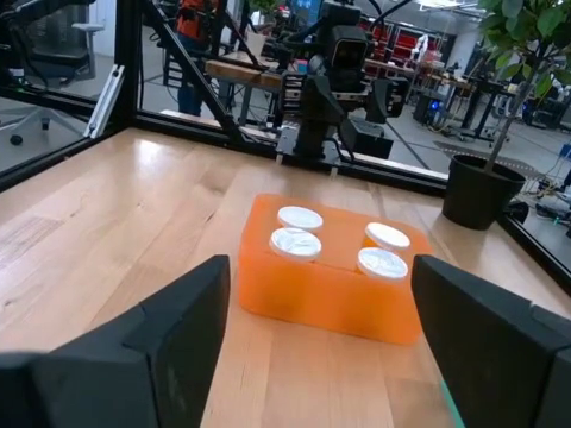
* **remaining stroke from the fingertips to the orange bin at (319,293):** 7 in
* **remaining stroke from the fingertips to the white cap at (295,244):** 8 in
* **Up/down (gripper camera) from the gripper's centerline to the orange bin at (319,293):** Down
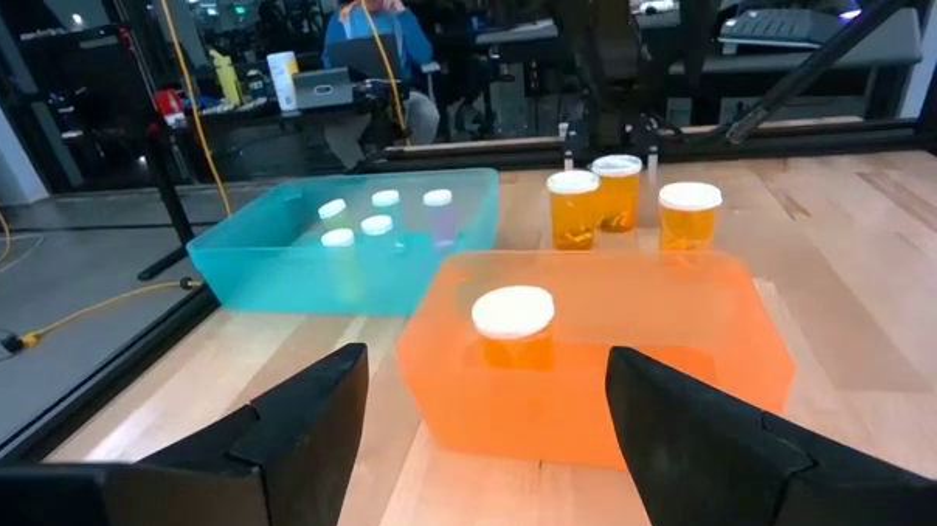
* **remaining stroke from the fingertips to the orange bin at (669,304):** 9 in
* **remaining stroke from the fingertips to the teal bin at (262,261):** 12 in
